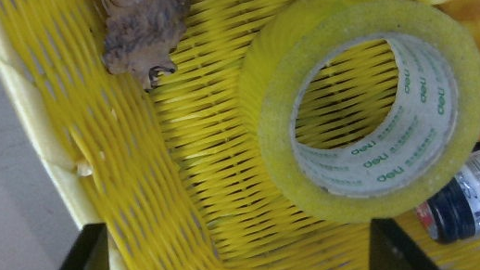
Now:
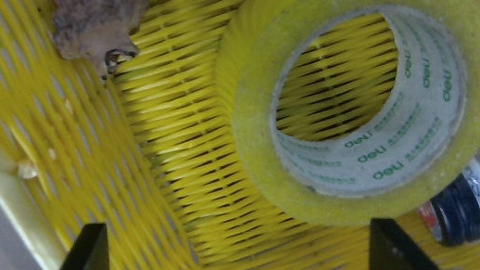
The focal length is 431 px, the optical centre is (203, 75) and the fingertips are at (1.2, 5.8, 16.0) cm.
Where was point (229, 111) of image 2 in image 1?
[253, 121]
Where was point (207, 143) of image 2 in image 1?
[229, 149]
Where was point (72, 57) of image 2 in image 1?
[118, 72]
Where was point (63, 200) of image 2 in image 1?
[110, 197]
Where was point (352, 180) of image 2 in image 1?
[359, 182]
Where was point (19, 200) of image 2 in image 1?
[77, 195]
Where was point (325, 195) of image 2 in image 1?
[336, 195]
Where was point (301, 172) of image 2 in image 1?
[315, 174]
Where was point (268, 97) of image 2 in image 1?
[289, 109]
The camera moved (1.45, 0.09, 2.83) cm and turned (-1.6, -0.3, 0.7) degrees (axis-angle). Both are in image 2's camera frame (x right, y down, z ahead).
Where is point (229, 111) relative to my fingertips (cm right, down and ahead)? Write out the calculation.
Same point in image 1: (253, 121)
Lens distortion: small
Corrected for the turn = (253, 121) rotated by (1.6, 0.3, -0.7) degrees = (256, 108)
Parallax in x = 256 - 229 = 27 px
Pixels from centre = 256 - 203 = 53 px
Depth = (focal length * move right - pixels from centre * move ahead) / parallax = (431 * 1.45 - 53 * 2.83) / 27 = (624.95 - 149.99) / 27 = 474.96 / 27 = 17.6 cm
Right of the camera = (x - centre x) * depth / focal length = (229 - 203) * 17.6 / 431 = 1.1 cm
Down from the camera = (y - centre y) * depth / focal length = (111 - 75) * 17.6 / 431 = 1.5 cm
From the fingertips = (right, down, depth) - fingertips = (1.1, 1.5, 17.6) - (1.2, 5.8, 16.0) = (-0.1, -4.3, 1.6) cm
Would the fingertips close on that exact spot? no
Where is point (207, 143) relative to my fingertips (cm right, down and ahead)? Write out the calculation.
Same point in image 1: (229, 149)
Lens distortion: small
Corrected for the turn = (229, 149) rotated by (1.6, 0.3, -0.7) degrees = (232, 136)
Parallax in x = 232 - 207 = 25 px
Pixels from centre = 232 - 203 = 29 px
Depth = (focal length * move right - pixels from centre * move ahead) / parallax = (431 * 1.45 - 29 * 2.83) / 25 = (624.95 - 82.07) / 25 = 542.88 / 25 = 21.7 cm
Right of the camera = (x - centre x) * depth / focal length = (207 - 203) * 21.7 / 431 = 0.2 cm
Down from the camera = (y - centre y) * depth / focal length = (143 - 75) * 21.7 / 431 = 3.4 cm
From the fingertips = (right, down, depth) - fingertips = (0.2, 3.4, 21.7) - (1.2, 5.8, 16.0) = (-1.0, -2.4, 5.7) cm
Would the fingertips close on that exact spot? no
